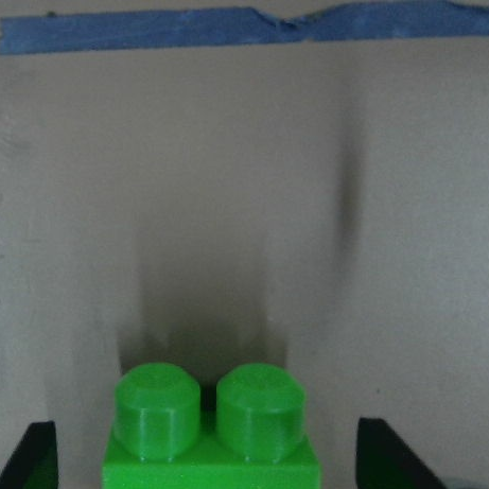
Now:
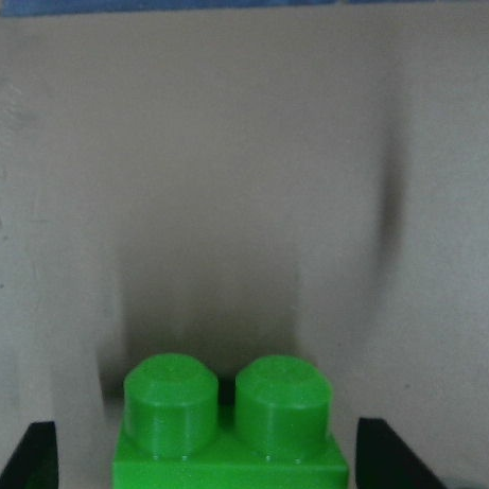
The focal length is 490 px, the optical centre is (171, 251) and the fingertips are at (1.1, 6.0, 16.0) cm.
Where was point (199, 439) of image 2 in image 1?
[183, 442]
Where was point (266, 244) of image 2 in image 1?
[241, 257]
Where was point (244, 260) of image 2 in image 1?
[221, 273]
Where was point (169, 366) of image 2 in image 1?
[154, 374]
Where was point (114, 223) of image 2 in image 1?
[102, 241]
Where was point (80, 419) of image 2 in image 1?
[72, 425]
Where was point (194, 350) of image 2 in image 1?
[178, 359]
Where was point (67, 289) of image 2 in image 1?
[59, 302]
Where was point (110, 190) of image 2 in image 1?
[99, 211]
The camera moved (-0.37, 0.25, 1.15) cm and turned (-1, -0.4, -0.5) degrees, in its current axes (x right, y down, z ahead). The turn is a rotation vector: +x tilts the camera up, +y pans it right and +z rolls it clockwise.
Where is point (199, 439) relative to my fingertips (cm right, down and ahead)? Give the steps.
In image 1: (183, 442)
Lens distortion: small
With the camera's turn undone = (183, 442) rotated by (1, 0.4, 0.5) degrees = (185, 432)
Parallax in x = 185 - 199 = -14 px
Pixels from centre = 185 - 171 = 14 px
Depth = (focal length * move right - pixels from centre * move ahead) / parallax = (490 * (-0.37) - 14 * 1.15) / (-14) = (-181.3 - 16.1) / (-14) = -197.4 / (-14) = 14.1 cm
Right of the camera = (x - centre x) * depth / focal length = (199 - 171) * 14.1 / 490 = 0.8 cm
Down from the camera = (y - centre y) * depth / focal length = (439 - 251) * 14.1 / 490 = 5.4 cm
Offset = (right, down, depth) - fingertips = (0.8, 5.4, 14.1) - (1.1, 6.0, 16.0) = (-0.3, -0.6, -1.9) cm
Between the fingers? yes
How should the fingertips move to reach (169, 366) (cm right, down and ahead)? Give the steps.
In image 1: (154, 374)
Lens distortion: small, but the point shifts too little to triangulate reliably
Depth ~ 14.1 cm
Right of the camera = (x - centre x) * depth / focal length = (169 - 171) * 14.1 / 490 = -0.1 cm
Down from the camera = (y - centre y) * depth / focal length = (366 - 251) * 14.1 / 490 = 3.3 cm
Offset = (right, down, depth) - fingertips = (-0.1, 3.3, 14.1) - (1.1, 6.0, 16.0) = (-1.2, -2.7, -1.9) cm
Between the fingers? no
